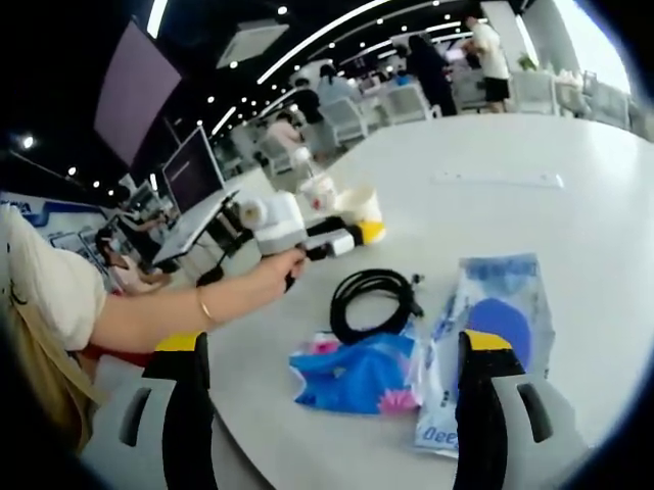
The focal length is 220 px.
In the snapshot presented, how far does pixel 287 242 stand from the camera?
0.265 meters

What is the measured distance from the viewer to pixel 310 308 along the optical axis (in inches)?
11.97

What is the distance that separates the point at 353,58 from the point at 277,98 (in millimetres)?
2265

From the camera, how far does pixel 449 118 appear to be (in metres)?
0.725

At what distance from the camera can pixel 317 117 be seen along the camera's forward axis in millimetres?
2948

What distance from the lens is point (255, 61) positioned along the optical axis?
9.539ft

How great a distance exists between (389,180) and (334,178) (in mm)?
232

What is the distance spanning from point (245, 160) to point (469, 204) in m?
5.068

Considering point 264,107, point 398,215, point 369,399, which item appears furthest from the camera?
point 264,107

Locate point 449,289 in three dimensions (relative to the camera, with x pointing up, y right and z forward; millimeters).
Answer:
(-57, 138, 223)

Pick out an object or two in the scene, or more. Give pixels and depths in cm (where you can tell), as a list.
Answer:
- clear-and-blue packet (491, 327)
- blue floral pouch (359, 373): 16.6 cm
- coiled black cable (373, 301)

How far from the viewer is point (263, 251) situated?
0.266 metres

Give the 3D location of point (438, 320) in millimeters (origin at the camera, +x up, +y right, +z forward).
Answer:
(-83, 113, 198)

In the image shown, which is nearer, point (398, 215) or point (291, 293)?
point (291, 293)

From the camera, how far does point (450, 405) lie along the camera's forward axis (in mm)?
125

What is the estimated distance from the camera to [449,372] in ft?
0.496

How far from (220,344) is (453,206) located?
1.551ft

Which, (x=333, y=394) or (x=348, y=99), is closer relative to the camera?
(x=333, y=394)
